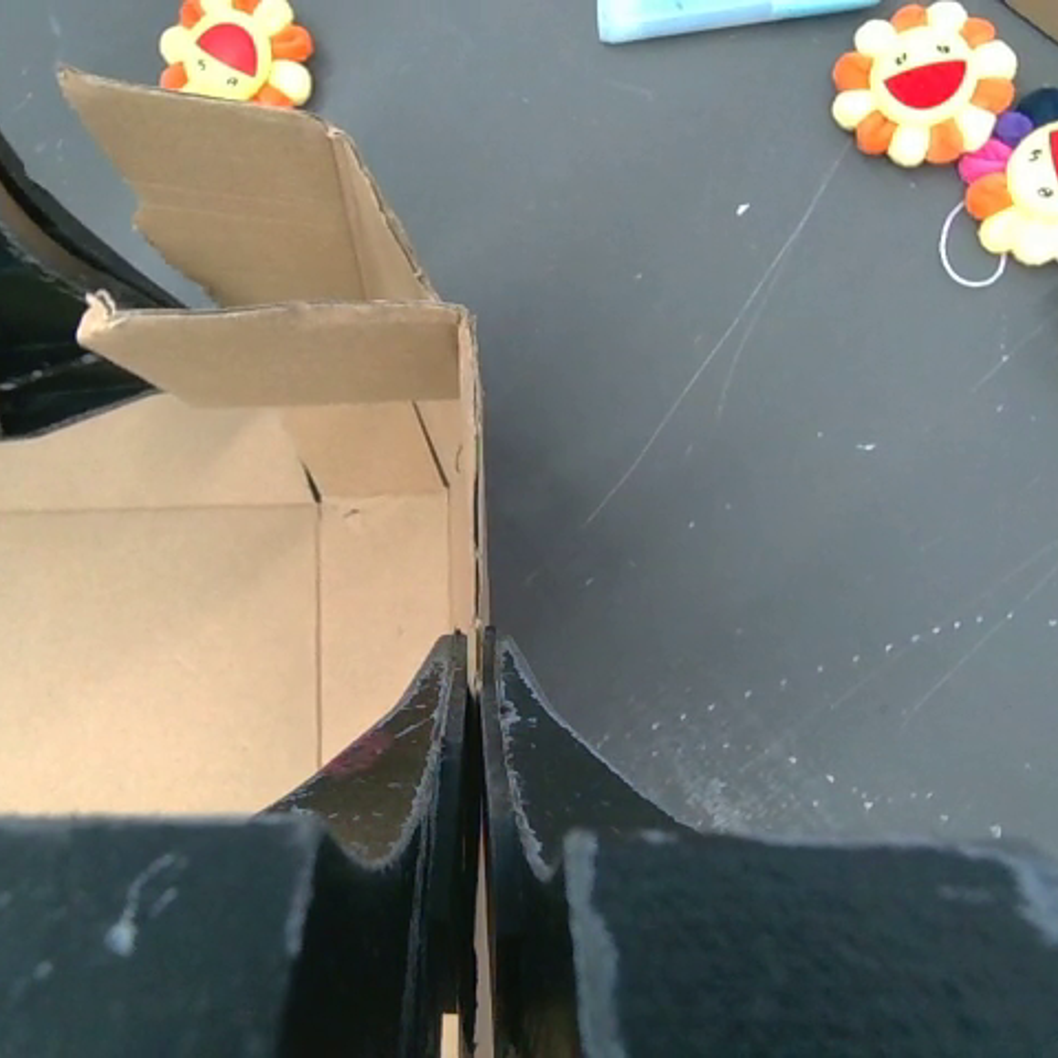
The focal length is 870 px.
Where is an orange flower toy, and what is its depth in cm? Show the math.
Position in the image: (232, 49)
Edges: (162, 52), (311, 52)
Size in pixels = 311 - 162 = 149 px
Real size ≈ 6.8 cm
Distance from the camera = focal length * real size / size in pixels = 870 * 6.8 / 149 = 39.7 cm
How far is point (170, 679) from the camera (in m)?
0.360
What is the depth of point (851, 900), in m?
0.032
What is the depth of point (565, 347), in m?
0.368
